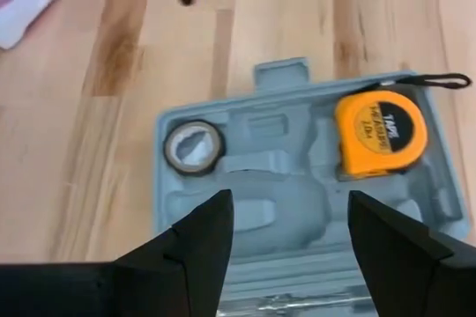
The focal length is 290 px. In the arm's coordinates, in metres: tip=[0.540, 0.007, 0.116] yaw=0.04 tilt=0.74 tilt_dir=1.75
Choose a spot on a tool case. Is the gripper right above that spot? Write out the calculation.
Tool case: at (293, 268)
Going straight down, the gripper lands at: (306, 236)
Offset right in the image ≈ -0.009 m
Offset up in the image ≈ -0.021 m
Image right, in the arm's axes = (cos(yaw), sin(yaw)) = (cos(0.04), sin(0.04)) = (0.999, 0.040)
Image up, in the arm's axes = (-sin(yaw), cos(yaw)) = (-0.040, 0.999)
Move = offset right × image right + offset up × image up = -0.009 × (0.999, 0.040) + (-0.021) × (-0.040, 0.999) = (-0.008, -0.021) m
New position = tip + move = (0.540, 0.007) + (-0.008, -0.021) = (0.532, -0.014) m
Distance to move = √((-0.008)² + (-0.021)²) = 0.022 m
Lined up (within 0.02 m)? 0.022 ≥ 0.02, so no
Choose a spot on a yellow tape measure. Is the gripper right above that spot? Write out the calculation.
Yellow tape measure: at (380, 119)
Going straight down, the gripper lands at: (306, 236)
Offset right in the image ≈ 0.054 m
Offset up in the image ≈ 0.075 m
Image right, in the arm's axes = (cos(yaw), sin(yaw)) = (cos(0.04), sin(0.04)) = (0.999, 0.040)
Image up, in the arm's axes = (-sin(yaw), cos(yaw)) = (-0.040, 0.999)
Move = offset right × image right + offset up × image up = 0.054 × (0.999, 0.040) + 0.075 × (-0.040, 0.999) = (0.051, 0.077) m
New position = tip + move = (0.540, 0.007) + (0.051, 0.077) = (0.591, 0.084) m
Distance to move = √(0.051² + 0.077²) = 0.092 m
Lined up (within 0.02 m)? 0.092 ≥ 0.02, so no
